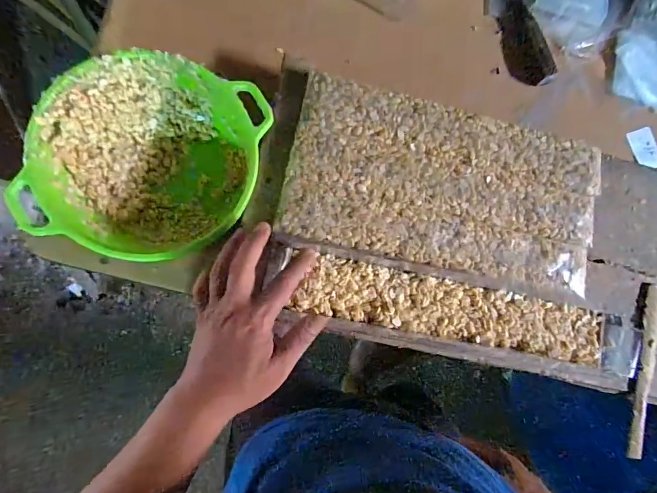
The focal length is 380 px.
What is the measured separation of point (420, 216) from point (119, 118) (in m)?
0.34

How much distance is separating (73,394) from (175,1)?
129.6 centimetres

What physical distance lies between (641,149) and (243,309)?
0.63 m

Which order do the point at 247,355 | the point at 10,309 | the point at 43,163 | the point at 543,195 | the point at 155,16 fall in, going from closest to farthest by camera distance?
the point at 247,355 < the point at 43,163 < the point at 543,195 < the point at 155,16 < the point at 10,309

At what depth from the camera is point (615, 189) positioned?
470 mm

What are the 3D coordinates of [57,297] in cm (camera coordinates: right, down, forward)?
(-90.4, 17.0, 133.1)

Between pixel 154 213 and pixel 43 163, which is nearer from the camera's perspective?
pixel 43 163

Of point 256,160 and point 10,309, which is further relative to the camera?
point 10,309

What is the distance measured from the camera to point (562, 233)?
430 millimetres

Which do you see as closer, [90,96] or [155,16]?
[90,96]

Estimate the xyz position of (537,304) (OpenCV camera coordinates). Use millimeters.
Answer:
(242, 67, 417)

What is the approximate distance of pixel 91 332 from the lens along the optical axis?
130.8 centimetres

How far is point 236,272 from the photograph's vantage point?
13.63 inches

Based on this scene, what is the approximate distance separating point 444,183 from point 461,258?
0.09 metres

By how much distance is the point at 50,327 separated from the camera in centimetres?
135.9

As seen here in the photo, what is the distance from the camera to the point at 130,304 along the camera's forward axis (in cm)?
130.7

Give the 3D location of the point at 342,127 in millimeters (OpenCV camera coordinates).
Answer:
(17, -133, 422)

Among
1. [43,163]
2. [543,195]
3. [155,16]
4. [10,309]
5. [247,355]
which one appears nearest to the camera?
[247,355]

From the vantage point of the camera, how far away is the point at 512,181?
428mm

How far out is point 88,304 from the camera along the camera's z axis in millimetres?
1309

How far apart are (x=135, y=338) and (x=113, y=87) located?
1101 millimetres

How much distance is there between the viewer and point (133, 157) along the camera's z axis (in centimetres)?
45.5

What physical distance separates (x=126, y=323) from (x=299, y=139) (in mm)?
1158
